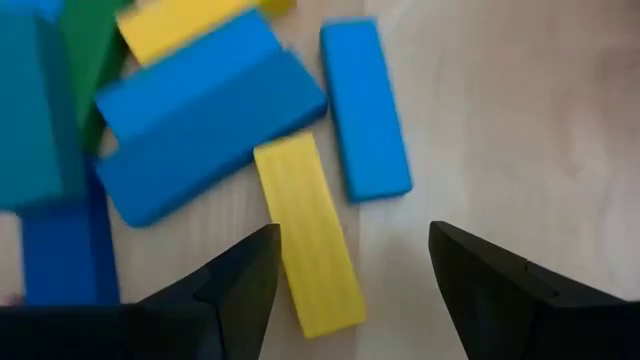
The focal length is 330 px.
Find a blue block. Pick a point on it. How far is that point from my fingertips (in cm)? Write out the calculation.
Where the fingertips would meet: pixel (353, 236), depth ~ 10.9 cm
Blue block: pixel (358, 84), depth ~ 13.1 cm
Ahead = object depth - fingertip depth = 13.1 - 10.9 = 2.2 cm
Right of the fingertips ~ 0.4 cm
Down from the fingertips ~ -5.8 cm
Total distance = sqrt(ahead**2 + right**2 + down**2) = sqrt(2.2**2 + 0.4**2 + (-5.8)**2) = 6.2 cm
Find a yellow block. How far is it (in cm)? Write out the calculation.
Position in the image: (321, 275)
Edges: (279, 141), (337, 329)
Size in pixels = sqrt((337 - 279)**2 + (329 - 141)**2) = 197 px
True size ~ 7.2 cm
Depth = focal length * true size / size in pixels = 330 * 7.2 / 197 = 12.1 cm
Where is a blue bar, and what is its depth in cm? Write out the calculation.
Position in the image: (152, 94)
Edges: (106, 120), (268, 26)
Size in pixels = sqrt((268 - 106)**2 + (120 - 26)**2) = 187 px
True size ~ 7.4 cm
Depth = focal length * true size / size in pixels = 330 * 7.4 / 187 = 13.1 cm
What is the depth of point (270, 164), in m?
0.124
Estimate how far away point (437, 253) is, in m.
0.095
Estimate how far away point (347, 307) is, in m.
0.114
